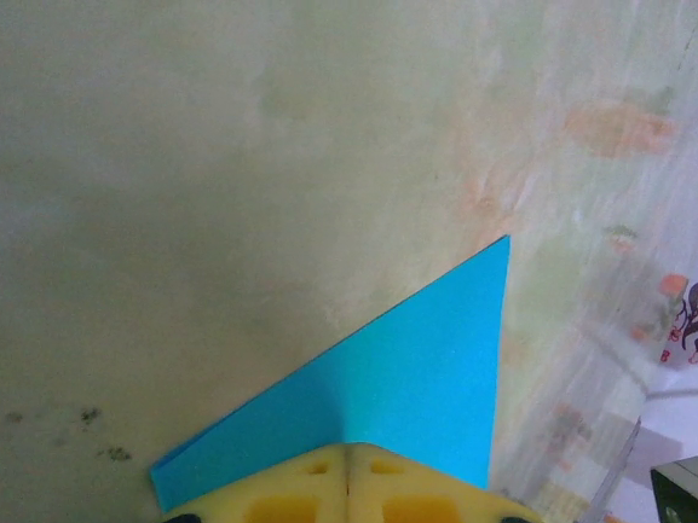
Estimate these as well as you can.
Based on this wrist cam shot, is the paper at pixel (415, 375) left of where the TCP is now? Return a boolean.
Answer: false
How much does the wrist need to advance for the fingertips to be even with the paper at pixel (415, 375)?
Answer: 0.016 metres
